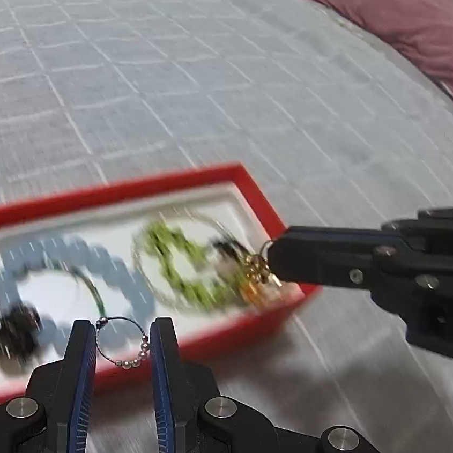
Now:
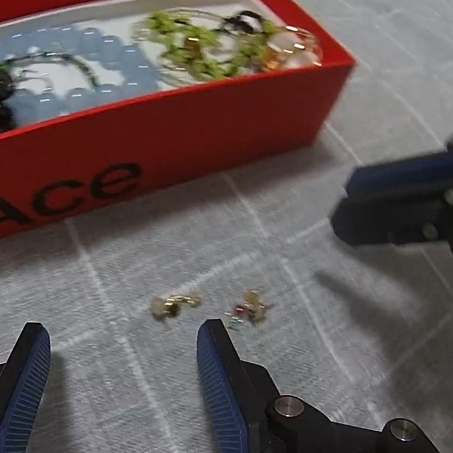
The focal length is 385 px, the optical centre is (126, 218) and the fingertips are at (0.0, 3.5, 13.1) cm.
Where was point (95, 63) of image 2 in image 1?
[101, 282]
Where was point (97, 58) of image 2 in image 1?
[103, 278]
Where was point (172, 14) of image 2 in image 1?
[169, 225]
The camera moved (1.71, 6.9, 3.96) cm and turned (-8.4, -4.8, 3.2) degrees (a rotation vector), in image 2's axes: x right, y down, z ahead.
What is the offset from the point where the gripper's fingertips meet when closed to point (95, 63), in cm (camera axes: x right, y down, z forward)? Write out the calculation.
Same point in image 1: (101, 282)
Lens distortion: noticeable, but triangulation still works here
With the camera's turn undone = (101, 282) rotated by (8.4, 4.8, -3.2) degrees = (135, 225)
Disparity in y = 225 − 63 = 162 px
Pixels from centre = 225 − 218 = 7 px
Depth = (focal length × move down − pixels from centre × move ahead) / disparity = (385 × 6.9 − 7 × 3.96) / 162 = (2656.5 − 27.72) / 162 = 2628.78 / 162 = 16.2 cm
Right of the camera ≈ -1.4 cm
Down from the camera ≈ -6.9 cm
From the fingertips = (right, down, depth) − fingertips = (-1.4, -6.9, 16.2) − (0.0, 3.5, 13.1) = (-1.4, -10.4, 3.1) cm
If I closed now, would that point be between the fingertips? no
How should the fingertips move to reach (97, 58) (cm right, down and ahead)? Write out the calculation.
Same point in image 1: (103, 278)
Lens distortion: noticeable, but triangulation still works here
With the camera's turn undone = (103, 278) rotated by (8.4, 4.8, -3.2) degrees = (137, 221)
Disparity in y = 221 − 58 = 163 px
Pixels from centre = 221 − 218 = 3 px
Depth = (focal length × move down − pixels from centre × move ahead) / disparity = (385 × 6.9 − 3 × 3.96) / 163 = (2656.5 − 11.88) / 163 = 2644.62 / 163 = 16.2 cm
Right of the camera ≈ -1.3 cm
Down from the camera ≈ -7.2 cm
From the fingertips = (right, down, depth) − fingertips = (-1.3, -7.2, 16.2) − (0.0, 3.5, 13.1) = (-1.3, -10.7, 3.1) cm
If I closed now, would that point be between the fingertips? no
